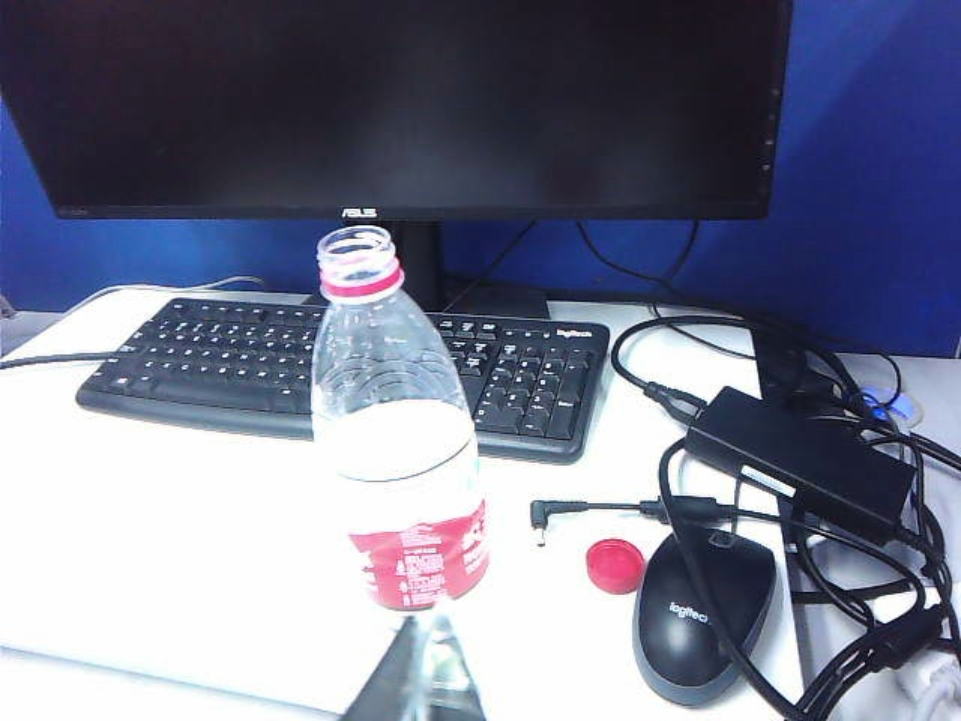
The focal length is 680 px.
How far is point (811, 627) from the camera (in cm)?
42.6
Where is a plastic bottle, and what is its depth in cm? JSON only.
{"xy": [392, 416], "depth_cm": 28.5}
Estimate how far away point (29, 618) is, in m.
0.412
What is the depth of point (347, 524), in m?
0.328
